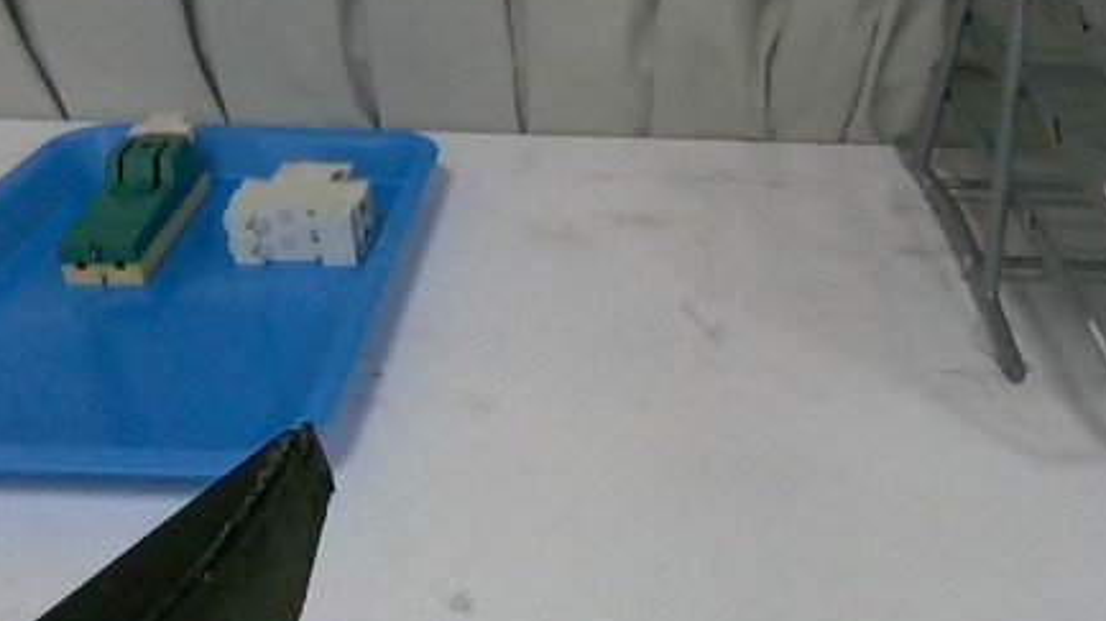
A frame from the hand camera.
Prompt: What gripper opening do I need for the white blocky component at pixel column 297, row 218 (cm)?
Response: 8.5 cm

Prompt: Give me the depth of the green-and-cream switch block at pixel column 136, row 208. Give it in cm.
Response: 60.8 cm

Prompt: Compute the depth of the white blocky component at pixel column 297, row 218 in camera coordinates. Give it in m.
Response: 0.597 m

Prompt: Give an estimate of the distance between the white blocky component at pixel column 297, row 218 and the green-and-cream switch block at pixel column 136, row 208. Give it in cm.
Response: 10.1 cm

